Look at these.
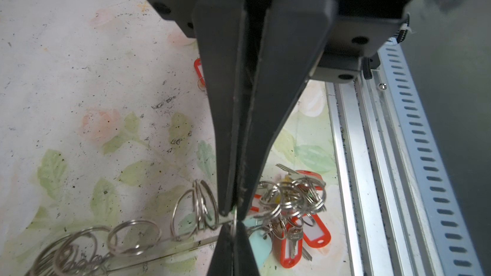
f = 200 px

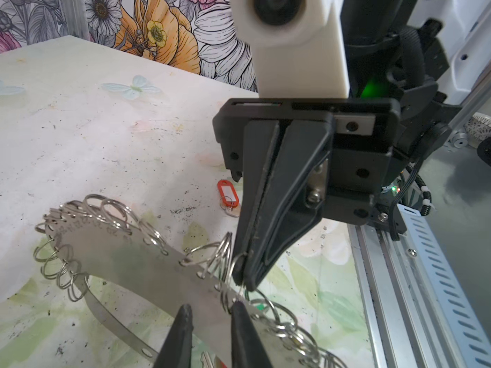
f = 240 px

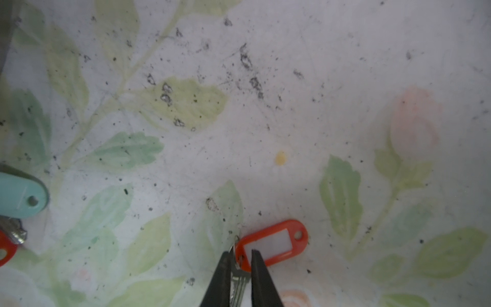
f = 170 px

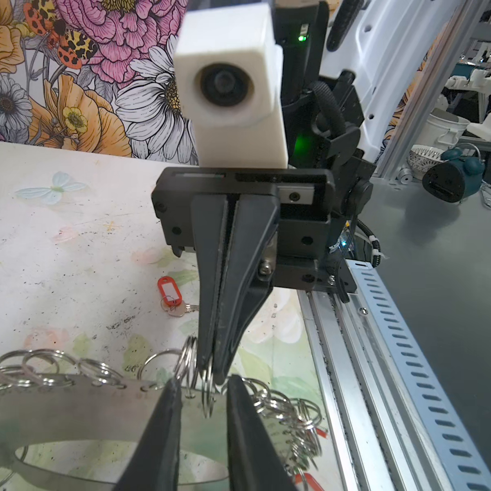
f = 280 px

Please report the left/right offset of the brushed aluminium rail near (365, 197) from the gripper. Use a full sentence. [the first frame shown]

The left/right gap between the gripper fingers and the brushed aluminium rail near (365, 197) measures 14.9 cm right.

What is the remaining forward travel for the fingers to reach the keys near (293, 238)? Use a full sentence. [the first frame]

Projected onto the approach axis, the distance from the fingertips to the keys near (293, 238) comes to 6.1 cm.

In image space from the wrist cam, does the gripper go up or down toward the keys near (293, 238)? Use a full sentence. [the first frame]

In the wrist camera image, pointing straight at the keys near (293, 238) requires the gripper to move down.

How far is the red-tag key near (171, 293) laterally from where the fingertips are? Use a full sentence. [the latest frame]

The left-right offset of the red-tag key near (171, 293) with respect to the end effector is 3.9 cm left.

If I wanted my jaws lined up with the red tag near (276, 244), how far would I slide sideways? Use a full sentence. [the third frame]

Relative to the jaws, the side-to-side position of the red tag near (276, 244) is 2.5 cm right.

